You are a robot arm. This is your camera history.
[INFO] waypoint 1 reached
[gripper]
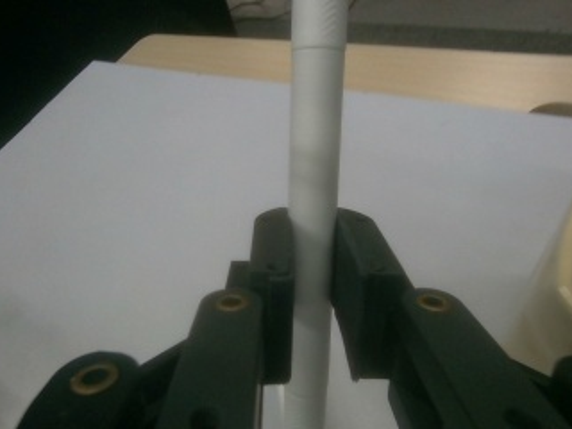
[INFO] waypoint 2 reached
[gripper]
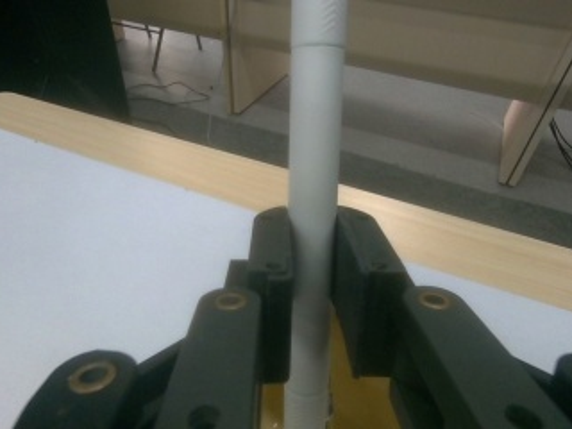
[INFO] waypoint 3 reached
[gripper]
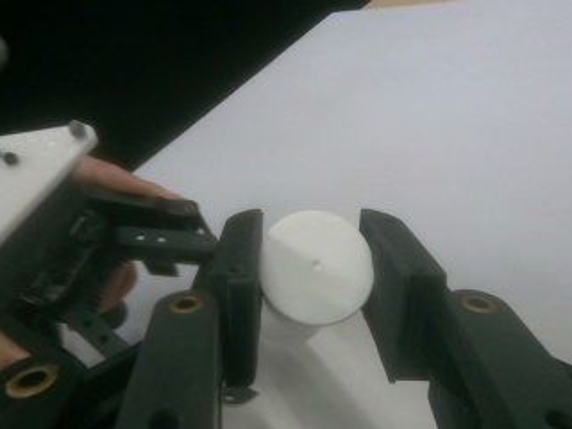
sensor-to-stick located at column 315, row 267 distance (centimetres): 9.0
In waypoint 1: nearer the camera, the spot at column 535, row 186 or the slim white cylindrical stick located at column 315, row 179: slim white cylindrical stick located at column 315, row 179
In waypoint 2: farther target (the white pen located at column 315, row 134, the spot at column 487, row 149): spot at column 487, row 149
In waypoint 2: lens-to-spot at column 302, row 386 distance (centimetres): 9.8
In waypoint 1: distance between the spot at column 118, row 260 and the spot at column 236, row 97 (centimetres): 19.5
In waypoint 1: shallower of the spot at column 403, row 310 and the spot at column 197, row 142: spot at column 403, row 310
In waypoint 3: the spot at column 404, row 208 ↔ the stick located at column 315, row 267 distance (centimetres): 16.7
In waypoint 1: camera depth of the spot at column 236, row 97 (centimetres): 39.2
